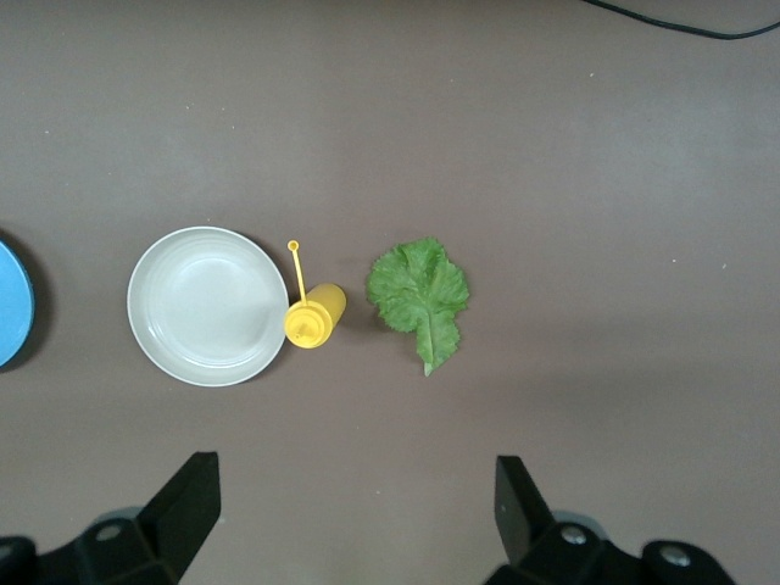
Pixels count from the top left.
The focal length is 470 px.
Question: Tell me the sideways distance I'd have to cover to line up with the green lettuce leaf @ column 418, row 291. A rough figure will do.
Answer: 5cm right

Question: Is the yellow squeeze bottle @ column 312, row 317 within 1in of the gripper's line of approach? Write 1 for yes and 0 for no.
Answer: 0

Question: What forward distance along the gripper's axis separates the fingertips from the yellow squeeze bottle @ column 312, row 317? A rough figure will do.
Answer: roughly 28cm

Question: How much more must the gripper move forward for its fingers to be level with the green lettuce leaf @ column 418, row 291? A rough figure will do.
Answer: roughly 41cm

